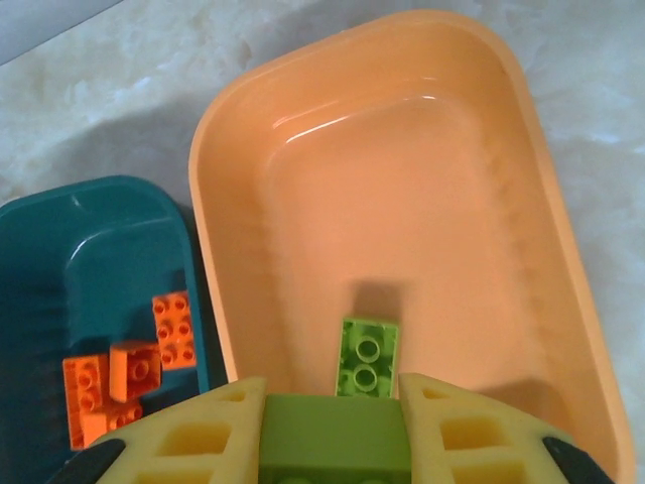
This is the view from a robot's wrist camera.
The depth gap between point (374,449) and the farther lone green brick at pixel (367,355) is 15 centimetres.
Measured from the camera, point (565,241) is 16 centimetres away.
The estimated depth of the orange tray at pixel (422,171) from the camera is 24 centimetres.
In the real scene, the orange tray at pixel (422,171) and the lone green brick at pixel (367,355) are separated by 11 centimetres, point to point.
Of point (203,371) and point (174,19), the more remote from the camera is point (174,19).
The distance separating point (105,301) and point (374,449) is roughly 28 centimetres.
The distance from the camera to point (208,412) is 7 centimetres.
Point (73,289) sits 30 centimetres from the camera.
